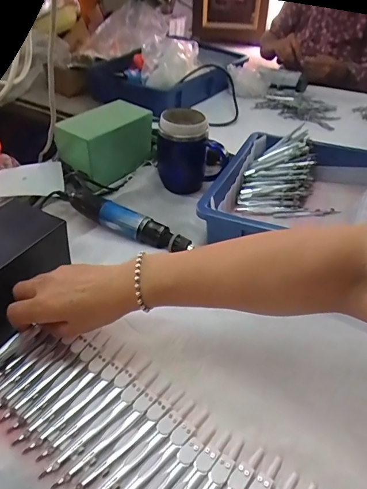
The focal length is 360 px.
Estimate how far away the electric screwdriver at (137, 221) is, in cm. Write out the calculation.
Opposite edges: (69, 197), (190, 250)
Actual span parallel to the image plane ≈ 20.0 cm
Apparent span = √((190 − 69)² + (250 − 197)²) = 132 px
Depth = focal length × actual span / apparent span = 360 × 20.0 / 132 = 54.5 cm
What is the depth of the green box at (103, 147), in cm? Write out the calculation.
Opposite edges: (54, 141), (151, 141)
Actual span parallel to the image plane ≈ 18.2 cm
Apparent span = 151 − 54 = 97 px
Depth = focal length × actual span / apparent span = 360 × 18.2 / 97 = 67.5 cm
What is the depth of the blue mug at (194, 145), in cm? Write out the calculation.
Opposite edges: (187, 108), (187, 194)
Actual span parallel to the image plane ≈ 15.2 cm
Apparent span = 194 − 108 = 86 px
Depth = focal length × actual span / apparent span = 360 × 15.2 / 86 = 63.6 cm
